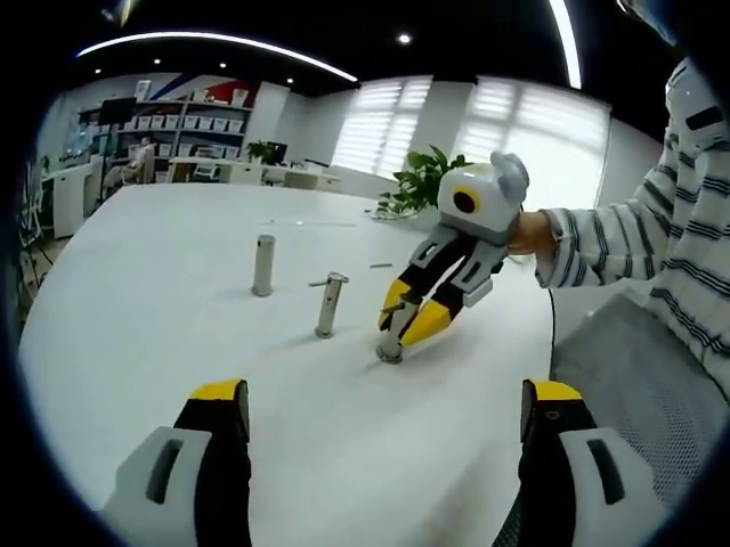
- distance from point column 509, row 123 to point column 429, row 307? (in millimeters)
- 2852 millimeters
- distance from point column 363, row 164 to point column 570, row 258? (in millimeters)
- 3752 millimeters
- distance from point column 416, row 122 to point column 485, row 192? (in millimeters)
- 3298 millimeters
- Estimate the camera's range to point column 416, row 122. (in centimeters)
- 274.8 centimeters
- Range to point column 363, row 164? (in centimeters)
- 349.6 centimeters
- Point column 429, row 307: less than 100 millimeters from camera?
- no
